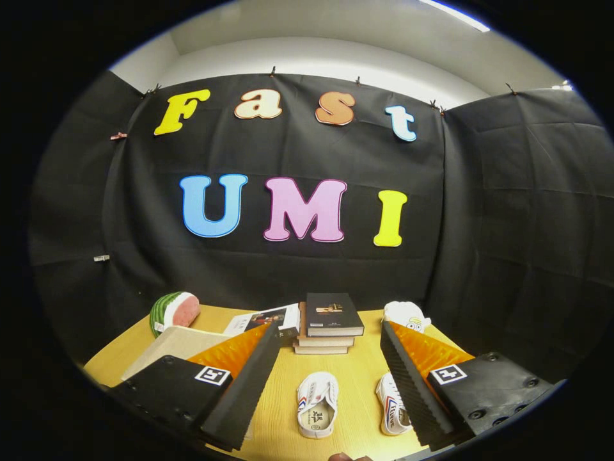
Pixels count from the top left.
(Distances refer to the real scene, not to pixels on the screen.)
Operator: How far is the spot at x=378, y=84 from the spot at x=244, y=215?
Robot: 1127 mm
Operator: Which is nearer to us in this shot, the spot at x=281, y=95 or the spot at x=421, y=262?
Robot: The spot at x=281, y=95
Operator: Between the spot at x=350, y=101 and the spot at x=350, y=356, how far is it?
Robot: 1253 mm
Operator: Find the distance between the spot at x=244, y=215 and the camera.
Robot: 878 mm
